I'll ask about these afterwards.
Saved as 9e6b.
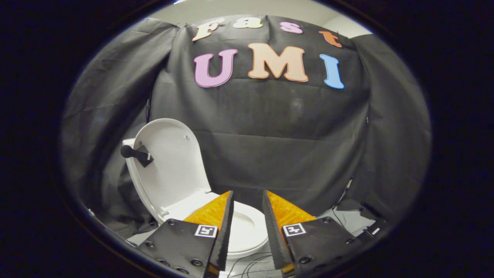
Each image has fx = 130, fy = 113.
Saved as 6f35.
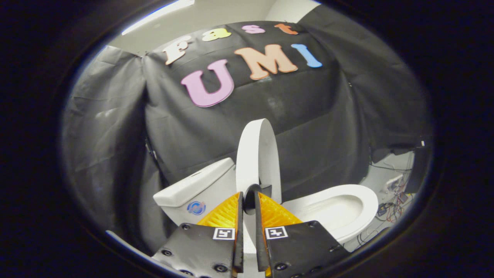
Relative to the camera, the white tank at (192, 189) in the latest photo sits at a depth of 0.278 m.
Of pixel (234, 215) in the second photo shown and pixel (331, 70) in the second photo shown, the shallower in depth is pixel (234, 215) in the second photo shown.
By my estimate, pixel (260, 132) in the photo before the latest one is 0.733 m from the camera.
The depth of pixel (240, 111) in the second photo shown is 0.681 m.
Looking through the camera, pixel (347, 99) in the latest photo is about 0.717 m away.
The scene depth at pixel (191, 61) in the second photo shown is 0.601 m.
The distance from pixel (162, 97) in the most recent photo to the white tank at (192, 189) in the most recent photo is 0.738 m.
